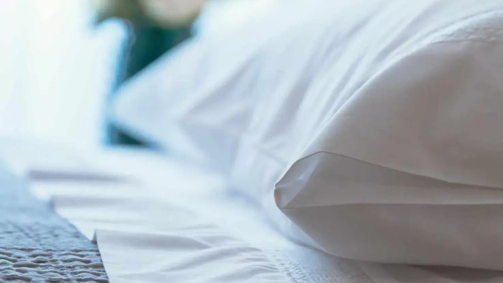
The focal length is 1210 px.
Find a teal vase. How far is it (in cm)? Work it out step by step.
Pixel: (138, 59)
Edges: (109, 143), (155, 24)
Apparent size = √((155 - 109)² + (143 - 24)²) = 128 px
Real size ≈ 17.6 cm
Distance from the camera = focal length · real size / apparent size = 1210 · 17.6 / 128 = 166.4 cm
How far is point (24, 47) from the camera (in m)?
1.857
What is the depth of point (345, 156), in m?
0.918
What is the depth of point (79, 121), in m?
1.908
